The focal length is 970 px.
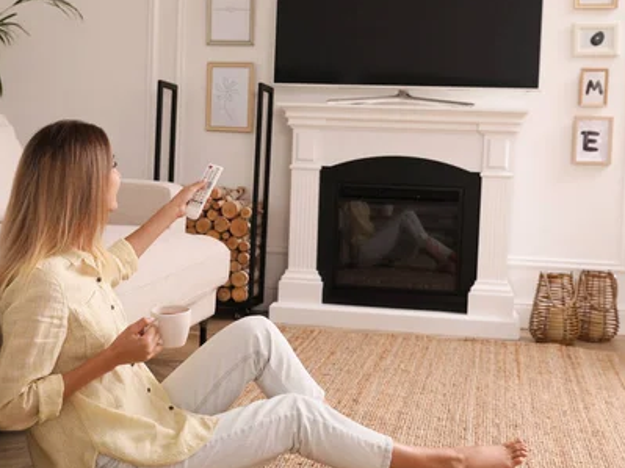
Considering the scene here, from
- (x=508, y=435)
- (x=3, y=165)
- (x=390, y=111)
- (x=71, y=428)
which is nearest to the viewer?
(x=71, y=428)

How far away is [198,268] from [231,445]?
4.72 ft

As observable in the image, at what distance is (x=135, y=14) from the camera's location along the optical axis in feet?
16.1

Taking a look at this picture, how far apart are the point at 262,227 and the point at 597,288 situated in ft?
5.20

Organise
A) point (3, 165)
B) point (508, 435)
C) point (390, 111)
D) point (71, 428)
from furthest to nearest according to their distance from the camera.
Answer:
1. point (390, 111)
2. point (3, 165)
3. point (508, 435)
4. point (71, 428)

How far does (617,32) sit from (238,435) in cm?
332

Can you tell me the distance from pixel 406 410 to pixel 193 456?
1264mm

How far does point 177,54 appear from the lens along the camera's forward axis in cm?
488

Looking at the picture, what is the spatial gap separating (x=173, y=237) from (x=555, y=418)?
143cm

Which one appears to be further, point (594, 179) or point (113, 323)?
point (594, 179)

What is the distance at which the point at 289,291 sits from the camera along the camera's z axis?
4645 mm

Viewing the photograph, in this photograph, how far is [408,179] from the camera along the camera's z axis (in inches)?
180

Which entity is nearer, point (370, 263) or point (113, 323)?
point (113, 323)

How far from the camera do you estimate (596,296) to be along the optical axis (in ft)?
14.5

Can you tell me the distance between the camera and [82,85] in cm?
497

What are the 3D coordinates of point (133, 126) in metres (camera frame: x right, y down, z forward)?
(-0.92, -0.56, 4.95)

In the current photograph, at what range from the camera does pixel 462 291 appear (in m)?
4.56

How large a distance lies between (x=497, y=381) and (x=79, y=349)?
198 cm

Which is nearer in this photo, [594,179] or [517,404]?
[517,404]

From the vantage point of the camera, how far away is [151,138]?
4.93 m

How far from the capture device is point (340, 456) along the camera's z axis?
1.97m

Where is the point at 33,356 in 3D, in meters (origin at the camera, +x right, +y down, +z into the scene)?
(-0.52, 0.23, 1.80)

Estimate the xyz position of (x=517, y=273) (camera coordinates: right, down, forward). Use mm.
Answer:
(987, 188, 4704)
